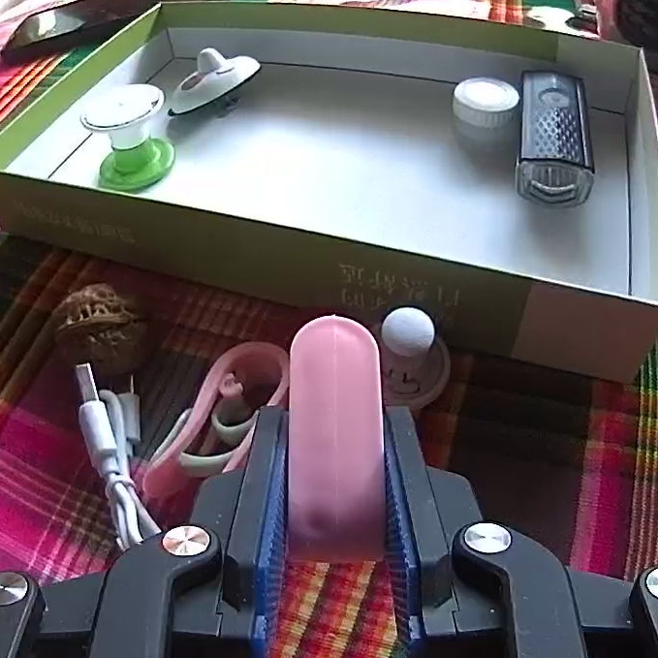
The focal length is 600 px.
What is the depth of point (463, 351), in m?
0.171
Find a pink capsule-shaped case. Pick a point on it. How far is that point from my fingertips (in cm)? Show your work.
Where the fingertips would meet: at (332, 440), depth ≈ 12.9 cm
Pink capsule-shaped case: at (333, 429), depth ≈ 10.7 cm
Ahead = object depth − fingertip depth = 10.7 − 12.9 = -2.2 cm
Right of the fingertips ≈ 0.0 cm
Down from the fingertips ≈ -0.8 cm
Distance = √(ahead² + right² + down²) = √((-2.2)² + 0.0² + (-0.8)²) = 2.3 cm
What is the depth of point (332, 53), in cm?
27.6
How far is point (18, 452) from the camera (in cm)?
15.9
